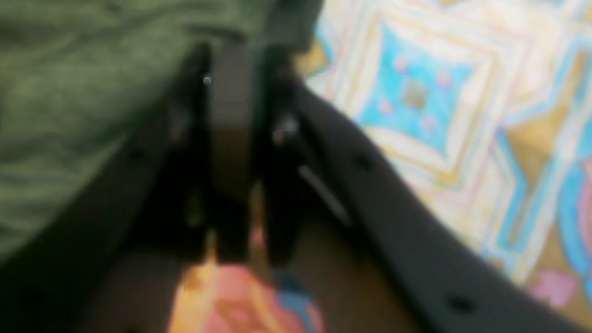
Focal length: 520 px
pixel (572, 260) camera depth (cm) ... 16
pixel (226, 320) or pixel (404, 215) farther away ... pixel (226, 320)
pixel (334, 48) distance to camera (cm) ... 16
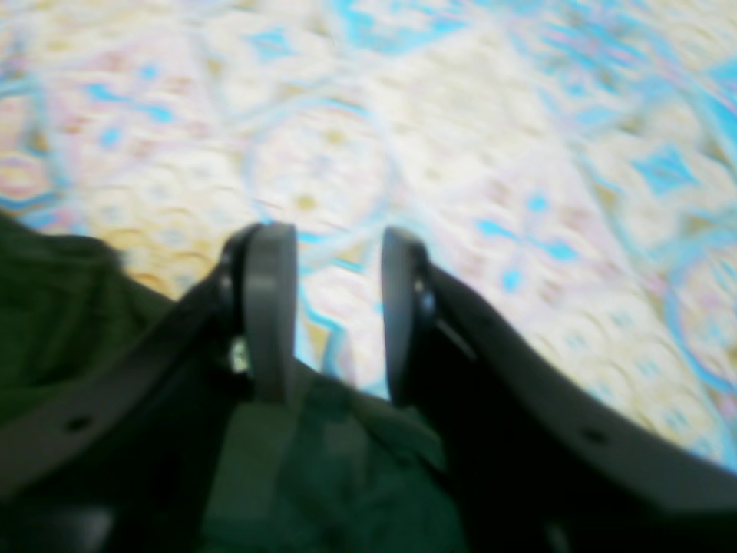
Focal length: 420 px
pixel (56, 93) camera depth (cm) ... 24
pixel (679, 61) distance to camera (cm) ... 27
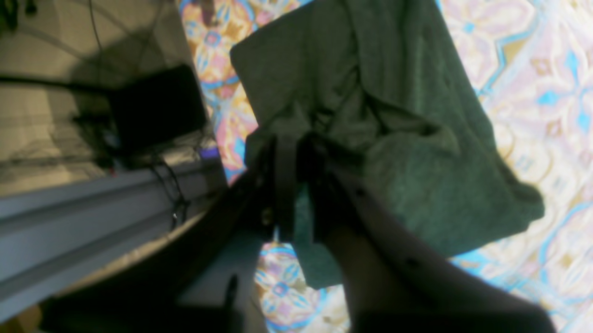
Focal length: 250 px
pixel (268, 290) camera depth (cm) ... 25
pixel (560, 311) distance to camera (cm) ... 19
